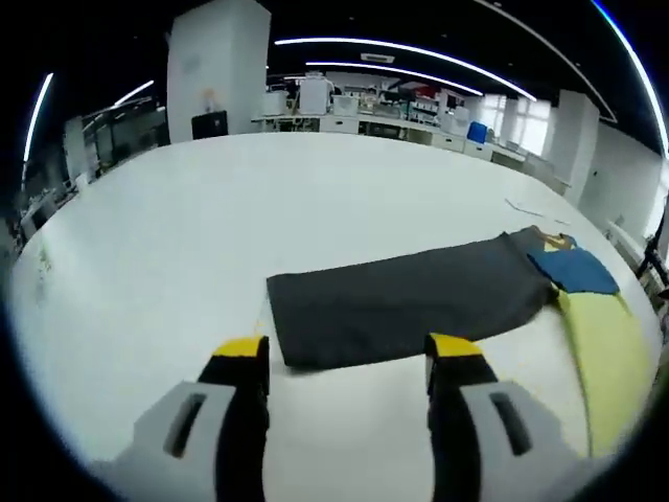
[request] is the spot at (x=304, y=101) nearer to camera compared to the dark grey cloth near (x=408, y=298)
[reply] nope
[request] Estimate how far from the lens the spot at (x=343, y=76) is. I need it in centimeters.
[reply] I'd say 509.3 centimeters.
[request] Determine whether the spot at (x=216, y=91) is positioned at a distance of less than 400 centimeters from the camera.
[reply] yep
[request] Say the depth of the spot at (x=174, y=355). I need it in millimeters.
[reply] About 111 millimeters.
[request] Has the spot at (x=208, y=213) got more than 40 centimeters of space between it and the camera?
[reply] nope
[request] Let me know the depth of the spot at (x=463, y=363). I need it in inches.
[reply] Roughly 2.9 inches.
